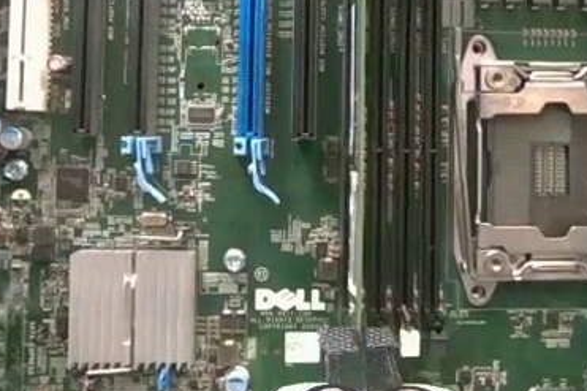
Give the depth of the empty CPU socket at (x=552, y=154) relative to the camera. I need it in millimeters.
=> 242 millimeters
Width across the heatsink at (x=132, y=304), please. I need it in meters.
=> 0.044 meters
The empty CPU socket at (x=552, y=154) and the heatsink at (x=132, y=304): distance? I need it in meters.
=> 0.169 meters
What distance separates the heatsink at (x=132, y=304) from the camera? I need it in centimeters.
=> 22.7 centimeters
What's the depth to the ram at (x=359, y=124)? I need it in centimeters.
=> 21.9 centimeters
